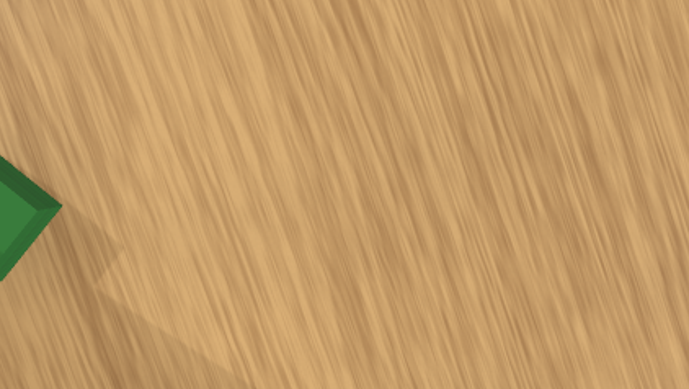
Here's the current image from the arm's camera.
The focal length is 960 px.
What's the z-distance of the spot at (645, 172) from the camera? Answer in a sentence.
Judging by eye, the spot at (645, 172) is 222 millimetres from the camera.
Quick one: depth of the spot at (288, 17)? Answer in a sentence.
In this image, the depth of the spot at (288, 17) is roughly 216 millimetres.
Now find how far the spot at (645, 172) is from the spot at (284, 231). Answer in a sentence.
distance from the spot at (284, 231) to the spot at (645, 172) is roughly 83 millimetres
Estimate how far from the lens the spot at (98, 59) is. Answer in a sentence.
The z-distance from the camera to the spot at (98, 59) is 213 millimetres.
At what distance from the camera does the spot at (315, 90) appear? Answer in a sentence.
The image puts the spot at (315, 90) at a depth of 217 millimetres.
